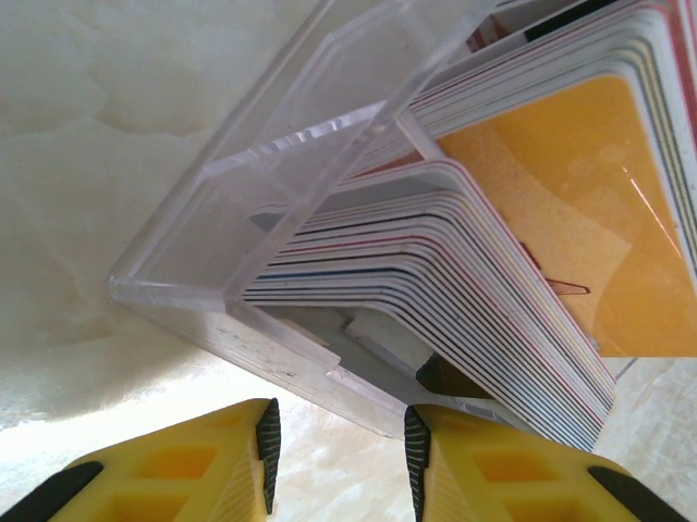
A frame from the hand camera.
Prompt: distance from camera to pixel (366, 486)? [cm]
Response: 15.3 centimetres.

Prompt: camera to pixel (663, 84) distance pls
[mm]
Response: 62 millimetres.

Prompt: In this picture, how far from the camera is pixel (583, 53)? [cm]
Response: 6.4 centimetres.

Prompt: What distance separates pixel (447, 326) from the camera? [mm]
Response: 69 millimetres.

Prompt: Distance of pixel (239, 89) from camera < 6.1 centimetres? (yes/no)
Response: No.

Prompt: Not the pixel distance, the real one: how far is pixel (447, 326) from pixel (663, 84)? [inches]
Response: 1.9 inches.

